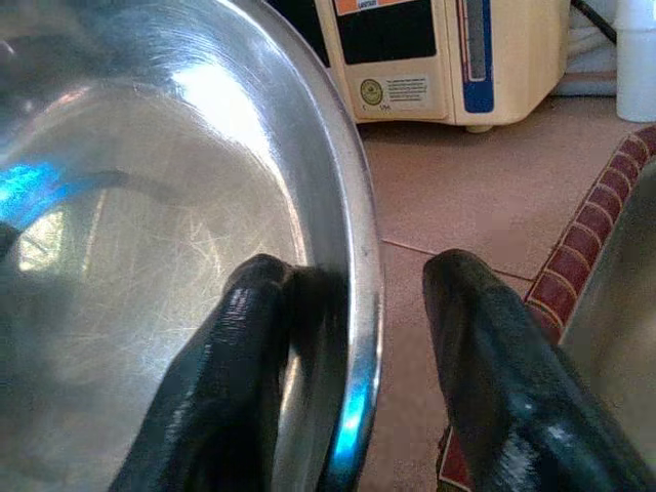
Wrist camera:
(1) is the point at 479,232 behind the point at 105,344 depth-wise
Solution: Yes
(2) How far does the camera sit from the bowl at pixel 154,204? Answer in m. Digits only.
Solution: 0.131
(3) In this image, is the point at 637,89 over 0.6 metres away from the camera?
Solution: No
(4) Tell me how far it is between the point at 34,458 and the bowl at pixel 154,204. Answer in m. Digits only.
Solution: 0.076
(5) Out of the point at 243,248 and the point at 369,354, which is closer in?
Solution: point at 369,354
